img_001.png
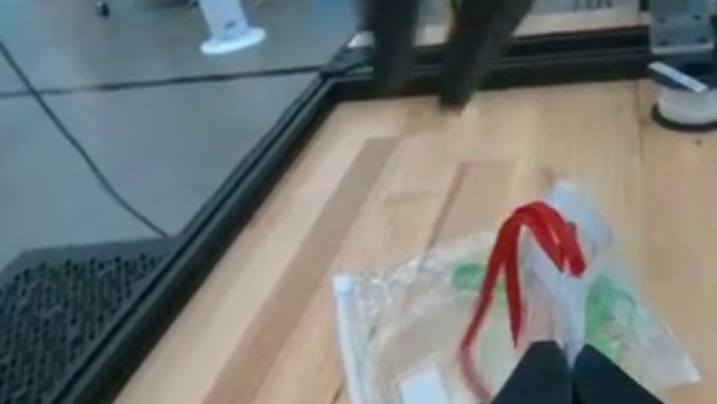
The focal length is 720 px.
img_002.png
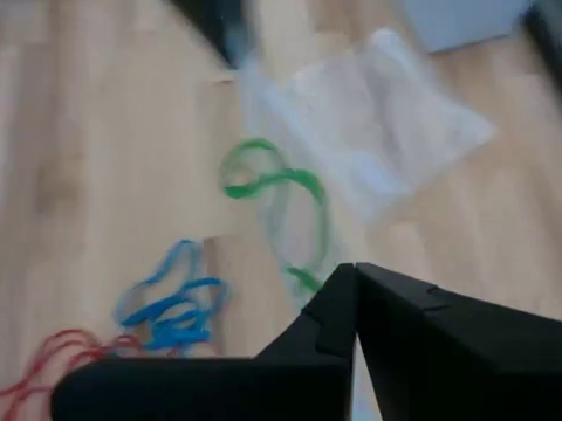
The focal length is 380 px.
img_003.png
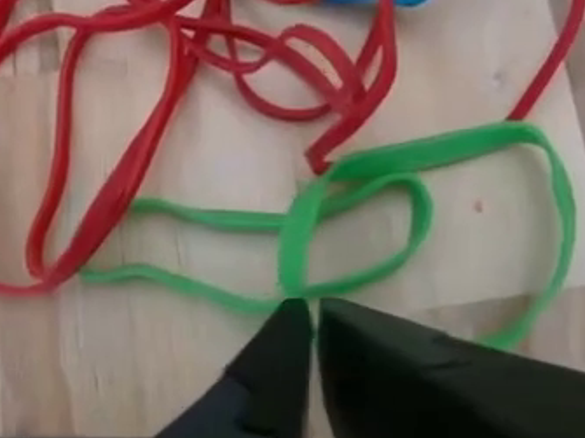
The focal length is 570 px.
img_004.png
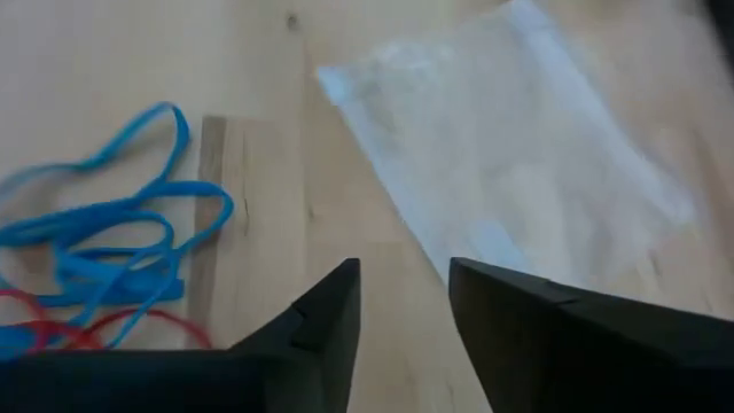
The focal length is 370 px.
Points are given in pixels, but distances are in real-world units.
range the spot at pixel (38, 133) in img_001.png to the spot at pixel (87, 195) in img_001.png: 0.73 m
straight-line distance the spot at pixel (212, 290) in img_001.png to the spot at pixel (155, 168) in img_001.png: 2.10 m
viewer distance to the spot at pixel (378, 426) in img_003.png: 0.06 m
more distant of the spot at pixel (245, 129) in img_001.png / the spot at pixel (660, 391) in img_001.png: The spot at pixel (245, 129) in img_001.png
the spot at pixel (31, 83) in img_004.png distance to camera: 0.15 m
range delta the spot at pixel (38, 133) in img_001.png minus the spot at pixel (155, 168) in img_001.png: 0.54 m
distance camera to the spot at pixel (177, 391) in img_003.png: 0.12 m
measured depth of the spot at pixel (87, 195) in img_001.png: 2.44 m
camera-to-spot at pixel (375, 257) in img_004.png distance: 0.16 m
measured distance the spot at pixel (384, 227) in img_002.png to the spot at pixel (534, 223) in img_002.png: 0.13 m
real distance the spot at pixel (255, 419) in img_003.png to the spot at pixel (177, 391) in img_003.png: 0.06 m
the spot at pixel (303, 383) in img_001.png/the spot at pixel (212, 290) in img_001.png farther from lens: The spot at pixel (212, 290) in img_001.png
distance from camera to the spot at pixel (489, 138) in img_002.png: 0.34 m
